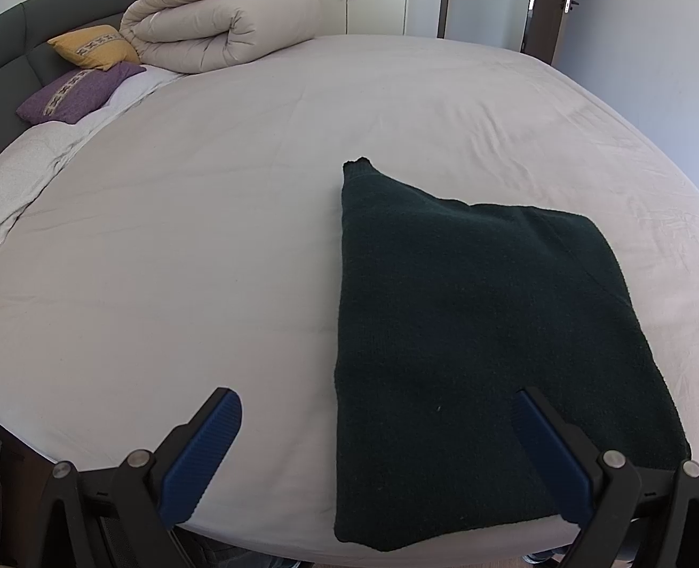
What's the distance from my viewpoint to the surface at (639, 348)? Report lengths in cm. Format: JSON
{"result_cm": 15.7}
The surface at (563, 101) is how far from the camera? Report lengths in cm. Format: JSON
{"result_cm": 53.1}
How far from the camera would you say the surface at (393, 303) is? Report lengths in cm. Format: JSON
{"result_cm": 19.4}
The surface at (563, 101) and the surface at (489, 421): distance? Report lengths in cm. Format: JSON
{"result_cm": 73.6}
